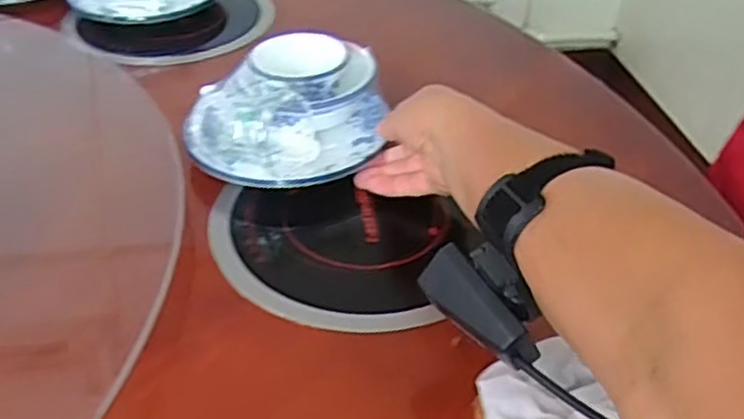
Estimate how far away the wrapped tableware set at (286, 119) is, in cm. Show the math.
Edge pixels: (190, 110), (389, 110)
Actual span ≈ 14.8 cm
Apparent span = 389 - 190 = 199 px
Focal length ≈ 720 px
Depth = focal length · actual span / apparent span = 720 · 14.8 / 199 = 53.5 cm
